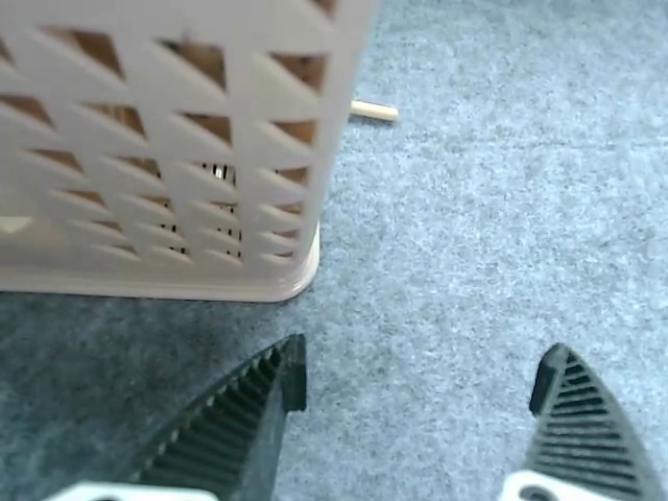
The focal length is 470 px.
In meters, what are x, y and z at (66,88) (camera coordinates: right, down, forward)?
(-0.046, -0.027, 0.079)

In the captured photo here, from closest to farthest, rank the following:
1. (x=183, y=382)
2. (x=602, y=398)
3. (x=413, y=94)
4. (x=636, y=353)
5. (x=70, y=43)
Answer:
(x=70, y=43) < (x=602, y=398) < (x=183, y=382) < (x=636, y=353) < (x=413, y=94)

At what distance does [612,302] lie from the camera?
0.656 ft

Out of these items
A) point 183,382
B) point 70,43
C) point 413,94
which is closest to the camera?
point 70,43

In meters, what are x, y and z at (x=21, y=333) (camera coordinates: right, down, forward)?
(-0.109, 0.028, 0.159)

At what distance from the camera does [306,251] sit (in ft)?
0.493

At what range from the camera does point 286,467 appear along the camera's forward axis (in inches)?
6.14

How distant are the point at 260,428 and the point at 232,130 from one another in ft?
0.187

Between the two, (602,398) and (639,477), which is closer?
(639,477)

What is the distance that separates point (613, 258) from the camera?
0.209 meters

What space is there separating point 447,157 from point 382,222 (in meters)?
0.048

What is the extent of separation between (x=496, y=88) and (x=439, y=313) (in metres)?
0.124

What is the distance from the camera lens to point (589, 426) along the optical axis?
88 millimetres

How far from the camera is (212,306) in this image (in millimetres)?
172

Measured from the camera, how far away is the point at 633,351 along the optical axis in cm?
19.3

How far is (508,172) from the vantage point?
0.218 m

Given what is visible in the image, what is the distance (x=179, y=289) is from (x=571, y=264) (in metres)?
0.161

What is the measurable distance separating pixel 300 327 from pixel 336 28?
0.402 feet

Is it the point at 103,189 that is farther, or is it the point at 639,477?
the point at 103,189

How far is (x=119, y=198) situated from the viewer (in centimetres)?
11.3

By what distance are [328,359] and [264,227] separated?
0.065m

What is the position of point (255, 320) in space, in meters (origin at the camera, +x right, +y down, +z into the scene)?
(-0.033, 0.026, 0.173)
